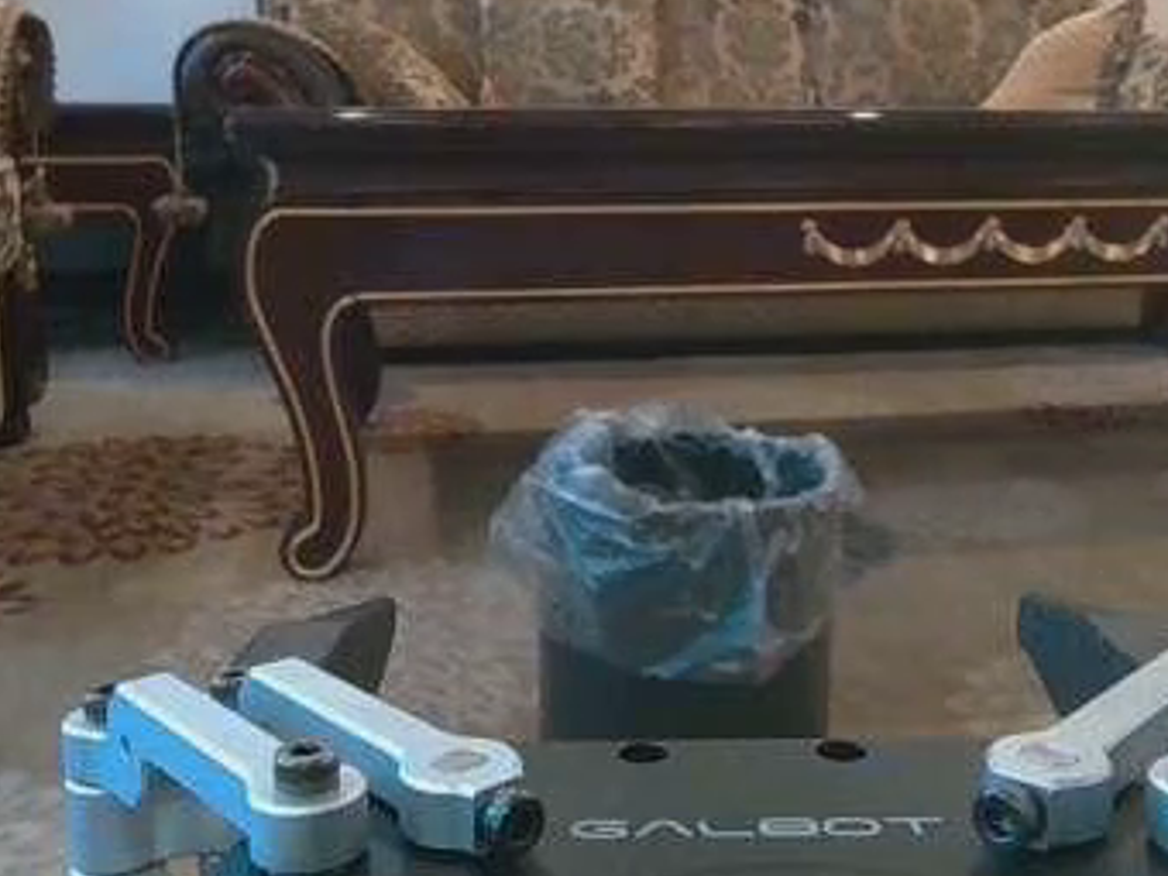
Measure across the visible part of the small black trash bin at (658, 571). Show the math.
Physical size ≈ 22.3 cm
Edges: (523, 571), (839, 571)
Size in pixels = 839 − 523 = 316 px
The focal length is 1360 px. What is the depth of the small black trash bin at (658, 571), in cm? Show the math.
Depth = focal length × physical size ÷ size in pixels = 1360 × 22.3 ÷ 316 = 96.0 cm
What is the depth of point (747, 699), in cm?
96.3
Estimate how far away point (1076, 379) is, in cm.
258.7
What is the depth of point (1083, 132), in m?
1.453
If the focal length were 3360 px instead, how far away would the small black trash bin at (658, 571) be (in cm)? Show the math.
Depth = focal length × physical size ÷ size in pixels = 3360 × 22.3 ÷ 316 = 237.1 cm
